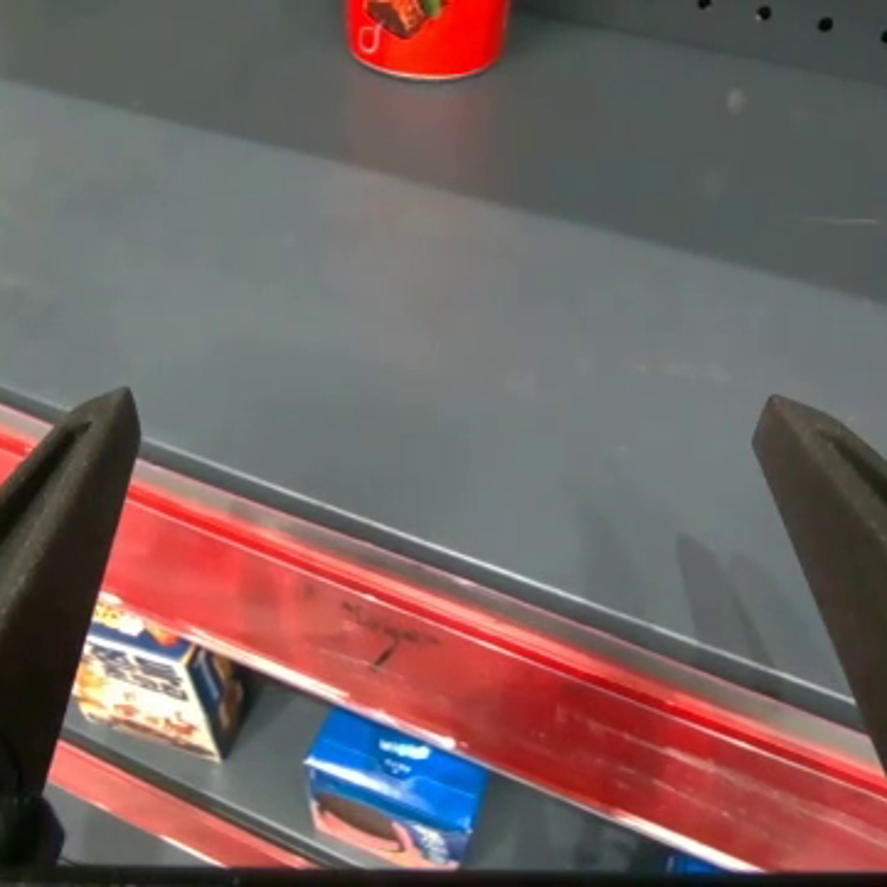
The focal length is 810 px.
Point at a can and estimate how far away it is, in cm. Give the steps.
Location: (425, 50)
Endpoints: (348, 40), (503, 40)
Span in the image = 503 − 348 = 155 px
Real span ≈ 5.9 cm
Depth = focal length × real span ÷ span in the image = 810 × 5.9 ÷ 155 = 30.8 cm
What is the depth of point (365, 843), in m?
0.456
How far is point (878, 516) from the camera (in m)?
0.092
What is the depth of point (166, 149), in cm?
26.0
